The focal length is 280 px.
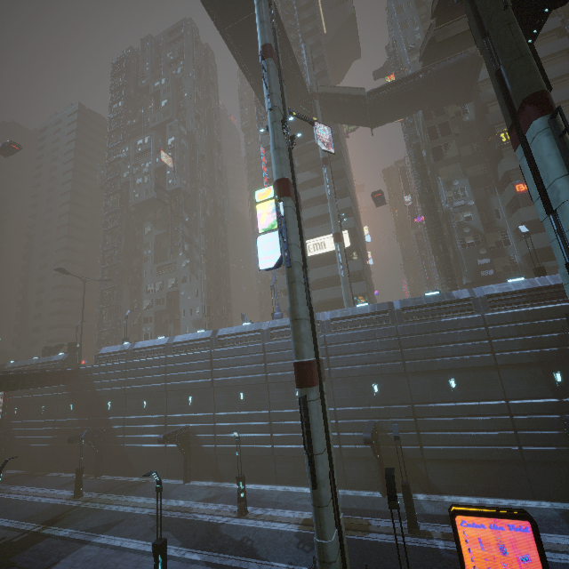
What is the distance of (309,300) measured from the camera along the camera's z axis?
1374 centimetres

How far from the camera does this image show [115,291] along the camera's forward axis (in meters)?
54.9

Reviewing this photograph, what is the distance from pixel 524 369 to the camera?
19.5 m

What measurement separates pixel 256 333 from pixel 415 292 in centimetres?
5390

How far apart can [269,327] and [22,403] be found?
38.5 m

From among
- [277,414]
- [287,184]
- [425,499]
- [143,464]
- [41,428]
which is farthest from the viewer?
[41,428]

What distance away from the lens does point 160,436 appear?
25172 millimetres

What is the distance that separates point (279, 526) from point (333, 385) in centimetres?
1015

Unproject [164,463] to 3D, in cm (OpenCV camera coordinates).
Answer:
(-1213, 1817, 2886)

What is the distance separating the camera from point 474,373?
20531 mm

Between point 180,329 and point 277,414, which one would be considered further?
point 180,329

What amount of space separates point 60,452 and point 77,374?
9416 millimetres

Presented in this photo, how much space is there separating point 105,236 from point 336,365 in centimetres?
5553

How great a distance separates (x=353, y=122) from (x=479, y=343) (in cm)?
3155

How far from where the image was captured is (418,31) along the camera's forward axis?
39156 millimetres

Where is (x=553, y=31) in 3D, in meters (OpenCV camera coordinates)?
(29.91, -28.13, 31.64)

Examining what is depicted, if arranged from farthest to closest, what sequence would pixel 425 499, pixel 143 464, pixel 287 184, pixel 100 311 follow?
1. pixel 100 311
2. pixel 143 464
3. pixel 425 499
4. pixel 287 184

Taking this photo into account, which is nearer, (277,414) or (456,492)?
(456,492)

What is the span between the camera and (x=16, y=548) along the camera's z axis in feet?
62.8

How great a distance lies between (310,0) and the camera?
48.3 m

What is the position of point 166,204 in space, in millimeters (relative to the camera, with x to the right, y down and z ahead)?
(-21260, -14360, 51344)

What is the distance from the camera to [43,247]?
2736 inches

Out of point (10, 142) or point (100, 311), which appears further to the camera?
point (100, 311)
